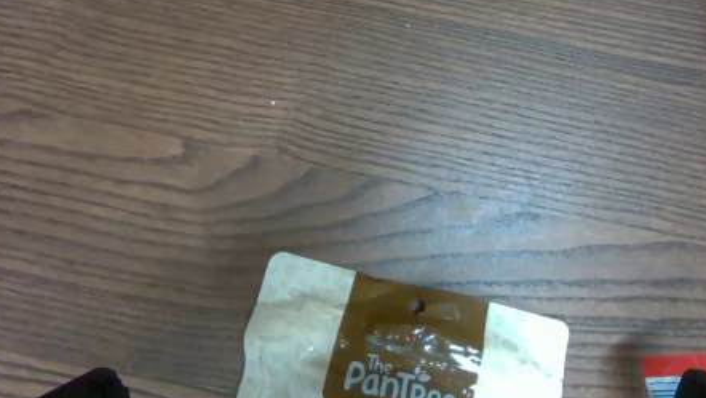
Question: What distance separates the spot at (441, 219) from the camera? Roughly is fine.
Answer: In camera coordinates, the spot at (441, 219) has a depth of 27 centimeters.

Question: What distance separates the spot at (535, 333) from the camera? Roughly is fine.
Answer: In camera coordinates, the spot at (535, 333) has a depth of 25 centimeters.

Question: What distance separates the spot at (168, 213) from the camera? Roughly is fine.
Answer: In camera coordinates, the spot at (168, 213) has a depth of 27 centimeters.

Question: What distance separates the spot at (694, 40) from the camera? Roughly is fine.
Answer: In camera coordinates, the spot at (694, 40) has a depth of 27 centimeters.

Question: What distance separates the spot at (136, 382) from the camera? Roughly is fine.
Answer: In camera coordinates, the spot at (136, 382) has a depth of 26 centimeters.

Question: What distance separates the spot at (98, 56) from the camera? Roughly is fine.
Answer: In camera coordinates, the spot at (98, 56) has a depth of 28 centimeters.

